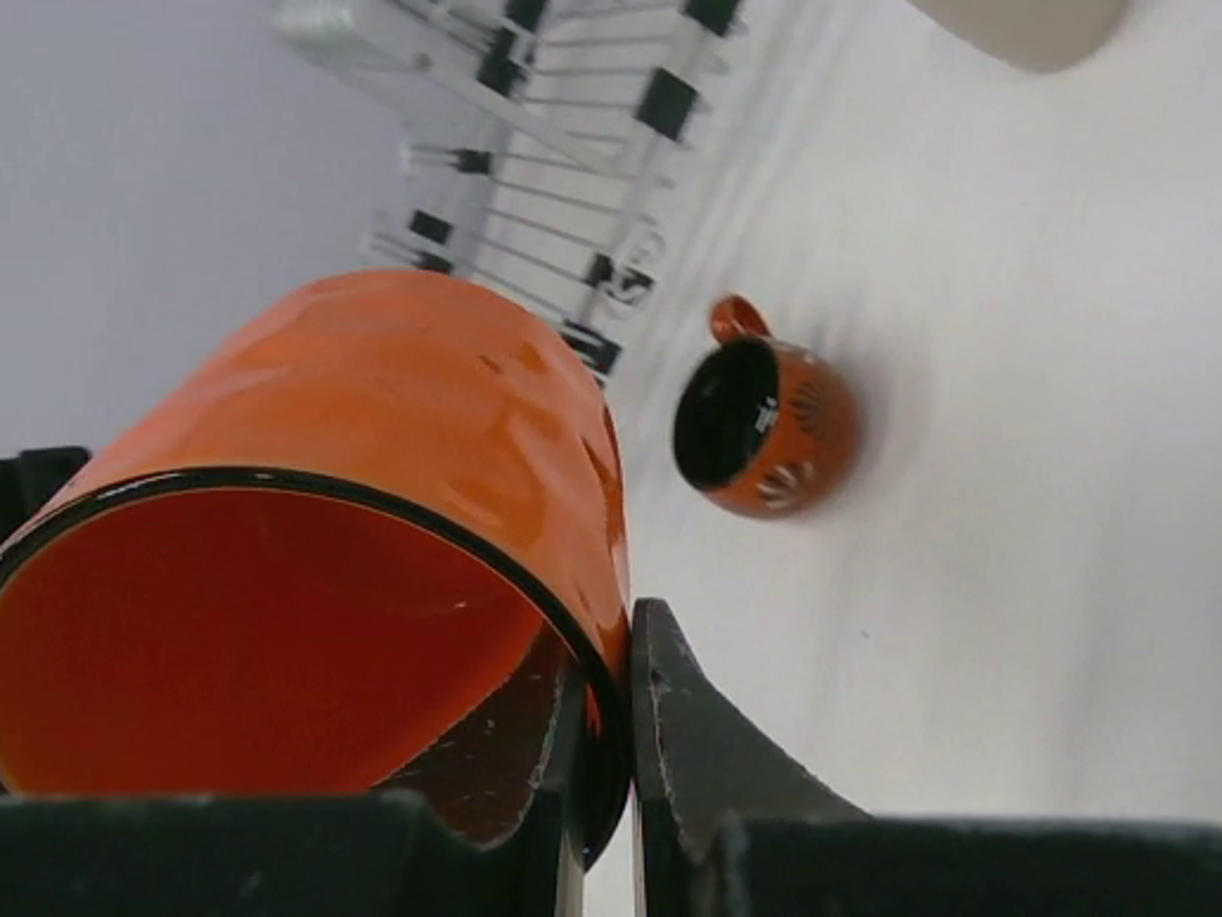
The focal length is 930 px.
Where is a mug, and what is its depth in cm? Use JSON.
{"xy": [796, 418], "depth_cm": 39.1}
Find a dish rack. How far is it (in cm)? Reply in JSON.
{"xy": [593, 74], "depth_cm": 75.6}
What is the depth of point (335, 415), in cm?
11.3
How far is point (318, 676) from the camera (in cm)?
16.3
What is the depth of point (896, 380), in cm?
42.0
